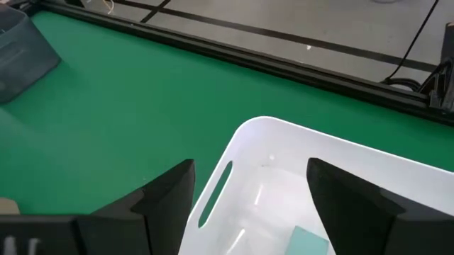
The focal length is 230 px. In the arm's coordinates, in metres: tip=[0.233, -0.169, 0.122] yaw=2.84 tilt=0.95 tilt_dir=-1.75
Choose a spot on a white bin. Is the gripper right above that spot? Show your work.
White bin: at (264, 205)
Spot straight below the gripper: (261, 220)
Offset right in the picture ≈ 0.004 m
Offset up in the picture ≈ 0.014 m
Picture right, in the arm's axes = (cos(yaw), sin(yaw)) = (cos(2.84), sin(2.84)) = (-0.955, 0.297)
Picture up, in the arm's axes = (-sin(yaw), cos(yaw)) = (-0.297, -0.955)
Move = offset right × picture right + offset up × picture up = 0.004 × (-0.955, 0.297) + 0.014 × (-0.297, -0.955) = (-0.008, -0.012) m
Goal = tip + move = (0.233, -0.169) + (-0.008, -0.012) = (0.225, -0.181) m
Length of the move = √((-0.008)² + (-0.012)²) = 0.014 m
Lined up (within 0.02 m)? 0.014 < 0.02, so yes
